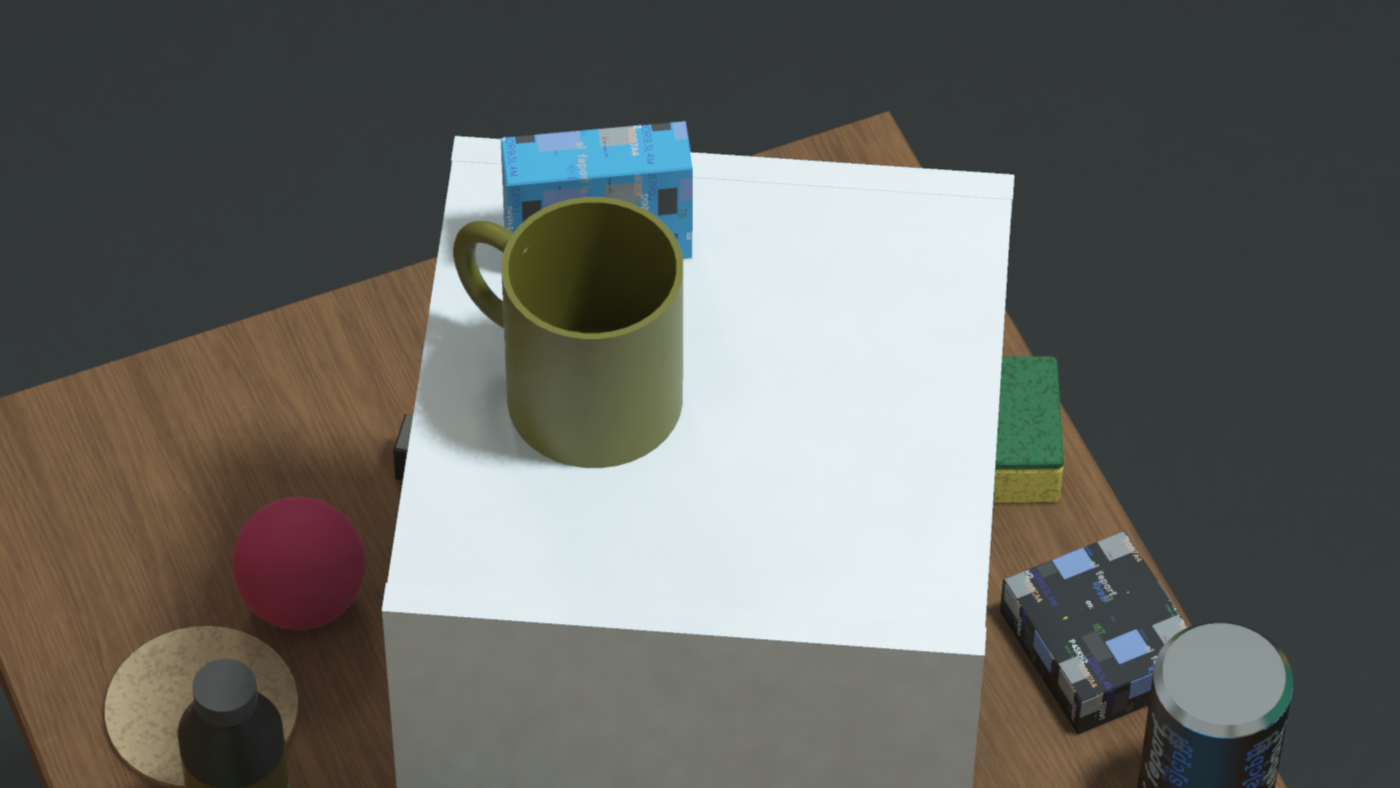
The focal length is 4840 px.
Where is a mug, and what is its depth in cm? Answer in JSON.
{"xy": [586, 291], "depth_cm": 216.0}
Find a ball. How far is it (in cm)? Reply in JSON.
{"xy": [298, 563], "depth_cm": 239.6}
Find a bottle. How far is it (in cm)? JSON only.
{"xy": [231, 732], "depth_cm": 227.8}
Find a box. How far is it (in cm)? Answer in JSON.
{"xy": [1092, 628], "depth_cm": 241.2}
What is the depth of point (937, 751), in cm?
214.1
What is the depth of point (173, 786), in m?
2.39
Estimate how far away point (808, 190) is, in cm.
223.6
